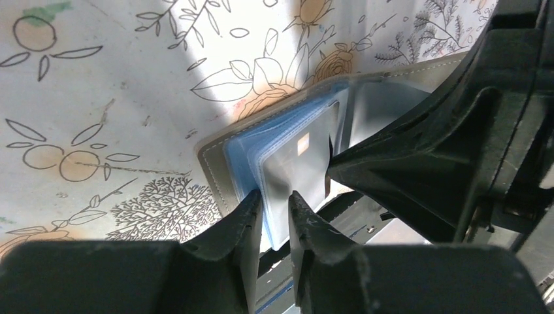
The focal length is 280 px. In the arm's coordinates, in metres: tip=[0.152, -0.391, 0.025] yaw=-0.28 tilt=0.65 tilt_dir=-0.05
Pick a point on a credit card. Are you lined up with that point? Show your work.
Credit card: pixel (296, 159)
Spot straight below the gripper: (274, 195)
Error right in the image ~ 0.016 m
Error up in the image ~ 0.016 m
Image right, in the arm's axes = (cos(yaw), sin(yaw)) = (cos(-0.28), sin(-0.28)) = (0.961, -0.276)
Image up, in the arm's axes = (-sin(yaw), cos(yaw)) = (0.276, 0.961)
Move = error right * image right + error up * image up = 0.016 * (0.961, -0.276) + 0.016 * (0.276, 0.961) = (0.020, 0.011) m
Target = tip + move = (0.152, -0.391) + (0.020, 0.011) = (0.172, -0.380) m
Distance to move = sqrt(0.020**2 + 0.011**2) = 0.023 m
Lined up (within 0.02 m)? 0.023 >= 0.02, so no
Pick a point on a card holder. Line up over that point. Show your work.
Card holder: pixel (214, 163)
Spot straight below the gripper: (274, 195)
Error right in the image ~ -0.024 m
Error up in the image ~ 0.026 m
Image right, in the arm's axes = (cos(yaw), sin(yaw)) = (cos(-0.28), sin(-0.28)) = (0.961, -0.276)
Image up, in the arm's axes = (-sin(yaw), cos(yaw)) = (0.276, 0.961)
Move = error right * image right + error up * image up = -0.024 * (0.961, -0.276) + 0.026 * (0.276, 0.961) = (-0.016, 0.032) m
Target = tip + move = (0.152, -0.391) + (-0.016, 0.032) = (0.136, -0.359) m
Distance to move = sqrt((-0.016)**2 + 0.032**2) = 0.036 m
Lined up before the move (within 0.02 m)? 0.036 >= 0.02, so no
